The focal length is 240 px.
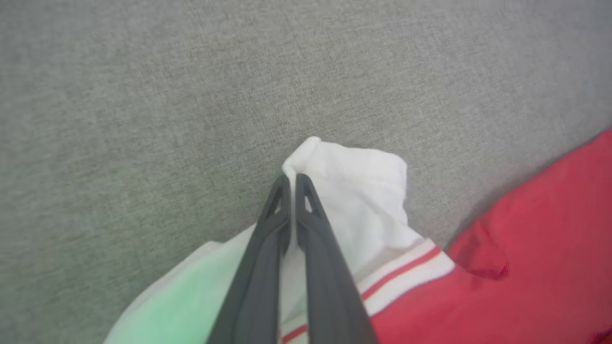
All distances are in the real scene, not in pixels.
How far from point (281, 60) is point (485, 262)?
0.171 m

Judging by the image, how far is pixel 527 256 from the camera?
0.504ft

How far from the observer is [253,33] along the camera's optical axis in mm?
128

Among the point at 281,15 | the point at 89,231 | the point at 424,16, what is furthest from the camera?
the point at 424,16

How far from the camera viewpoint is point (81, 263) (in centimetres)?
9.7

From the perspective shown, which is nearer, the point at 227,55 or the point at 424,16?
the point at 227,55

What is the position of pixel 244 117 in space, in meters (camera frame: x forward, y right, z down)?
(0.120, -0.031, -0.023)

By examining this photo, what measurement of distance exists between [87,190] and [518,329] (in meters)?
0.263

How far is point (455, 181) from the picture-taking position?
0.145 m

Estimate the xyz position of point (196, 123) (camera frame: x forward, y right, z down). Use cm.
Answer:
(11.5, -5.3, -1.9)

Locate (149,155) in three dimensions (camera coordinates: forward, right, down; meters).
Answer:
(0.108, -0.073, -0.004)

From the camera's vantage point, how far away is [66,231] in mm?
97

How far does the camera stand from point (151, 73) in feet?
0.372

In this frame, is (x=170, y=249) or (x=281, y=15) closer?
(x=170, y=249)

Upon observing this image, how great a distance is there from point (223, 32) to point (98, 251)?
0.122m

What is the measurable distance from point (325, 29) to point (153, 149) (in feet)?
0.374

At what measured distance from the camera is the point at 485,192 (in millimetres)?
150

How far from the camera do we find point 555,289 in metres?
0.160

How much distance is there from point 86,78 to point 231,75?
2.68 inches

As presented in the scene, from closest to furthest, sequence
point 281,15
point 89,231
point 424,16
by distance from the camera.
1. point 89,231
2. point 281,15
3. point 424,16

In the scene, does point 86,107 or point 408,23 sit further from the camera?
point 408,23

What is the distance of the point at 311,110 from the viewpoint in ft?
0.420

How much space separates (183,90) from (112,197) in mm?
60
